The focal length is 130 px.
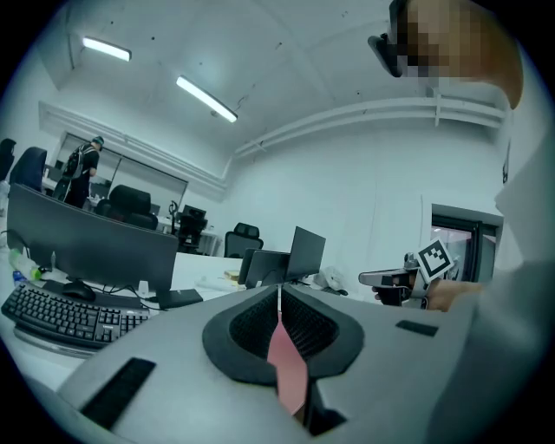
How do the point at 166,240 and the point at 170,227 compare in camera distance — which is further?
the point at 170,227

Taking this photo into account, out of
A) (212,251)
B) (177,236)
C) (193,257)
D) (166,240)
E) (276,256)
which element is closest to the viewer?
(166,240)

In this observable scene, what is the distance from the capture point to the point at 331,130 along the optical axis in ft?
6.210

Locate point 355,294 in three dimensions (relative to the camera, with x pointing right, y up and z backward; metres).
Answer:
(0.738, -0.710, -1.080)

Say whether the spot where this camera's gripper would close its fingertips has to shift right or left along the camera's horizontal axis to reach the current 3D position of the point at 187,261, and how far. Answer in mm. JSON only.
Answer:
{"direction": "left", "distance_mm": 697}

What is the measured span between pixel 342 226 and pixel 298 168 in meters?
1.234

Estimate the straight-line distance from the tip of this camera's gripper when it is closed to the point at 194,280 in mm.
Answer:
754

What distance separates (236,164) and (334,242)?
333.6 centimetres

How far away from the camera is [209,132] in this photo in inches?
107.90

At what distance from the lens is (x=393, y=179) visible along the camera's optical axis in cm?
118.3

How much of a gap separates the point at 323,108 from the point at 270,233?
2.408m

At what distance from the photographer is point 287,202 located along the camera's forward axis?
2.066 meters

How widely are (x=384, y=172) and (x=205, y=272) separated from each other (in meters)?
2.037

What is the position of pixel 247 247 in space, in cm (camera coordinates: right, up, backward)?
(-42.6, -34.6, -171.2)

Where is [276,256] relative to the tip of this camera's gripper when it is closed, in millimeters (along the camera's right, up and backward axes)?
(-30, -182, -764)

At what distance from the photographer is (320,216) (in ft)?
5.448

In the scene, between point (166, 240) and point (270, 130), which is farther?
point (270, 130)

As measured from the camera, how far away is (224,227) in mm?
3064

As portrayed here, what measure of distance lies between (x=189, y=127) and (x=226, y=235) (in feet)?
9.645

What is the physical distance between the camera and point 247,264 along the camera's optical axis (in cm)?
74.2

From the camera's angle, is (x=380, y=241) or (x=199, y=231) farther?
(x=199, y=231)

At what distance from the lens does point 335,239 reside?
1463mm

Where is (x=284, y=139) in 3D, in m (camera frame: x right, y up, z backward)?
(0.083, 1.484, -2.121)

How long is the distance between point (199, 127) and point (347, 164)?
3429 millimetres

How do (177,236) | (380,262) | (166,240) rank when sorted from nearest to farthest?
(166,240), (380,262), (177,236)

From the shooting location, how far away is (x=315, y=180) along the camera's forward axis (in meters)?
1.848

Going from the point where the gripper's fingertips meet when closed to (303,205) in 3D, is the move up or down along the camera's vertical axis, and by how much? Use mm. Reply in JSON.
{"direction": "up", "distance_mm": 296}
